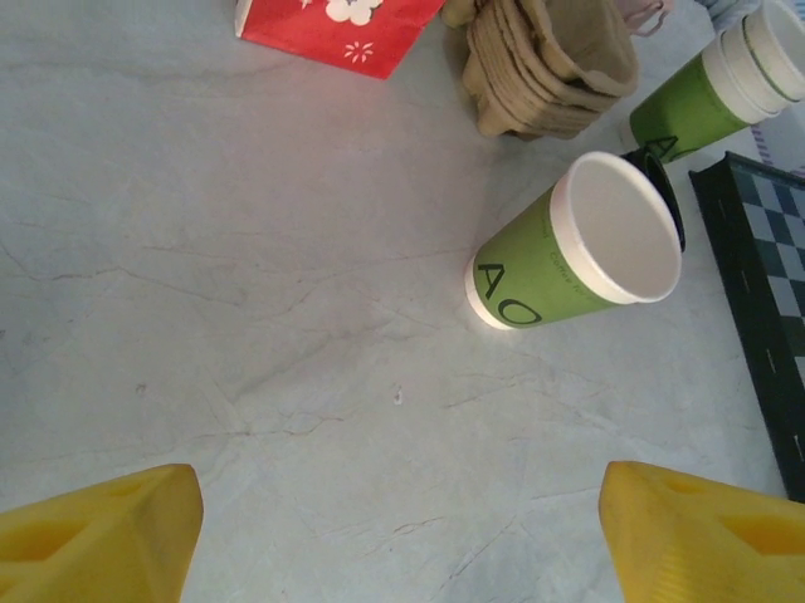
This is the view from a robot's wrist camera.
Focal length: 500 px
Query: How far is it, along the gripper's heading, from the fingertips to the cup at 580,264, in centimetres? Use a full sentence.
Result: Only counting the approach direction, the cup at 580,264 is forward of the fingertip plane by 16.1 cm.
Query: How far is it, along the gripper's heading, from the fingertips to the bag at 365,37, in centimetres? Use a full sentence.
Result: Only counting the approach direction, the bag at 365,37 is forward of the fingertip plane by 30.1 cm.
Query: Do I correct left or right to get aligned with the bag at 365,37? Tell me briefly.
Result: The bag at 365,37 lies to the gripper's left.
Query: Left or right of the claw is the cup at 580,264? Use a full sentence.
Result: Relative to the end effector, the cup at 580,264 falls on the right.
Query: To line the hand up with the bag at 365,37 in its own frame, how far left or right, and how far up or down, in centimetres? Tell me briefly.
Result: You'd move 2.0 cm to the left and 8.8 cm up.
